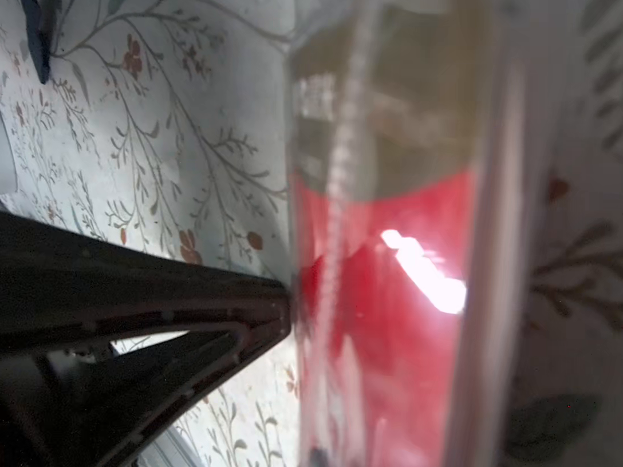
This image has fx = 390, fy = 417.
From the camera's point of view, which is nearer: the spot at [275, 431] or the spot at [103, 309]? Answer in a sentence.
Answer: Comparing the spot at [275, 431] and the spot at [103, 309], the smaller distance from the camera belongs to the spot at [103, 309].
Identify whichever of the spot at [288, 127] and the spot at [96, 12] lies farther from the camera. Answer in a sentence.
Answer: As for the spot at [288, 127] and the spot at [96, 12], the farther away is the spot at [96, 12].
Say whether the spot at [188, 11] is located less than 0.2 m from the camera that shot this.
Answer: yes
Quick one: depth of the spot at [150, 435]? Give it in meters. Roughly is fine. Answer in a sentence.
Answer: The distance from the camera to the spot at [150, 435] is 0.10 m.
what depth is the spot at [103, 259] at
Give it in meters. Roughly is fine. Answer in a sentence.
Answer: Relative to the camera, the spot at [103, 259] sits at a depth of 0.10 m.
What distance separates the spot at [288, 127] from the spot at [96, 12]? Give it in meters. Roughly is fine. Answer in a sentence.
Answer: distance from the spot at [288, 127] to the spot at [96, 12] is roughly 0.13 m
